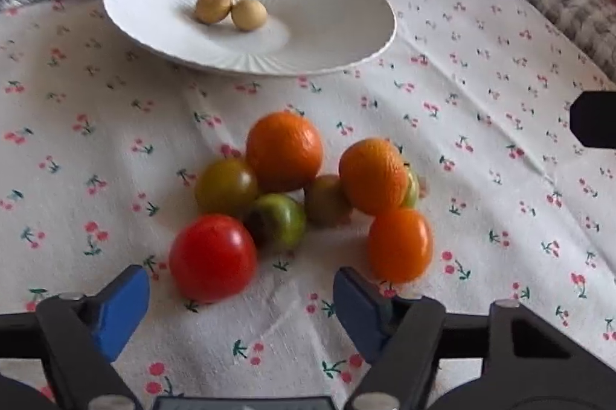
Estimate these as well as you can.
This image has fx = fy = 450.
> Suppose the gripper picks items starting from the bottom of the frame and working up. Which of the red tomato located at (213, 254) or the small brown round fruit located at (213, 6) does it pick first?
the red tomato
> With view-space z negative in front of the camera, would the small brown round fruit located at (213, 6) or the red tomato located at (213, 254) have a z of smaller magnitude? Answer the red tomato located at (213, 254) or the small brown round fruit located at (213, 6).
the red tomato
